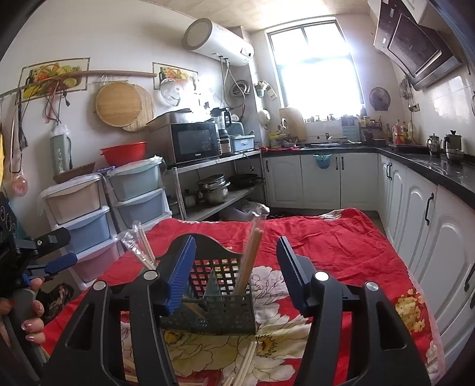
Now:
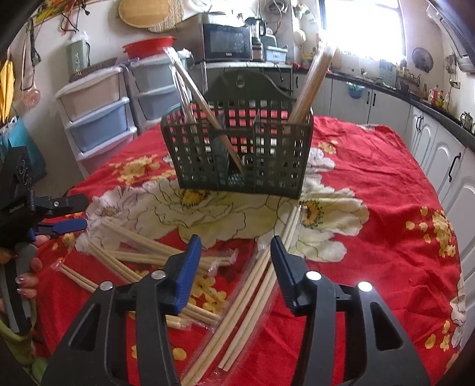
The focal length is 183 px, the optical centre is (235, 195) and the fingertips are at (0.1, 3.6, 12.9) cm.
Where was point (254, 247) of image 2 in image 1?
[220, 375]
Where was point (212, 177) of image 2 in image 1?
[183, 322]
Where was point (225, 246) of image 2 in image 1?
[199, 375]
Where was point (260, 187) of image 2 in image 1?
[222, 329]
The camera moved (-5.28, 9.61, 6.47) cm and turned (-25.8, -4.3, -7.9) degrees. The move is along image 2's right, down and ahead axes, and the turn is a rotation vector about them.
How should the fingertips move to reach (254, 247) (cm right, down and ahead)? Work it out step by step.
Same point in image 1: (220, 375)
Lens distortion: too large to triangulate
Estimated depth: about 18.2 cm
Right of the camera = (x - centre x) * depth / focal length = (254 - 235) * 18.2 / 183 = 1.9 cm
Down from the camera = (y - centre y) * depth / focal length = (247 - 195) * 18.2 / 183 = 5.2 cm
Offset = (right, down, depth) - fingertips = (1.9, 5.2, 18.2) - (0.1, 3.6, 12.9) = (1.8, 1.6, 5.3) cm
Would the fingertips close on that exact spot? no
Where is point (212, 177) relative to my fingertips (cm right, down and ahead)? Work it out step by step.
Same point in image 1: (183, 322)
Lens distortion: too large to triangulate
Estimated depth: about 23.6 cm
Right of the camera: about -3.1 cm
Down from the camera: about -2.4 cm
Offset = (right, down, depth) - fingertips = (-3.1, -2.4, 23.6) - (0.1, 3.6, 12.9) = (-3.2, -6.0, 10.7) cm
Would the fingertips close on that exact spot? no
